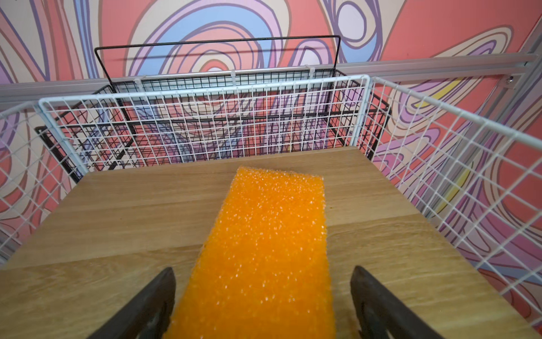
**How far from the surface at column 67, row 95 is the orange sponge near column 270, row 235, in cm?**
39.6 cm

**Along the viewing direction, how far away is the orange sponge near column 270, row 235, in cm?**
11.1 cm

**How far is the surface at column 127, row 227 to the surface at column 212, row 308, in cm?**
9.9 cm

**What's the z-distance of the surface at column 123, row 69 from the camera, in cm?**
32.9 cm

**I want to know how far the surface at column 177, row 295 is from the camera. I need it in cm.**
10.6 cm

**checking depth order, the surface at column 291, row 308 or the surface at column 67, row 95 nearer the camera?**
The surface at column 291, row 308

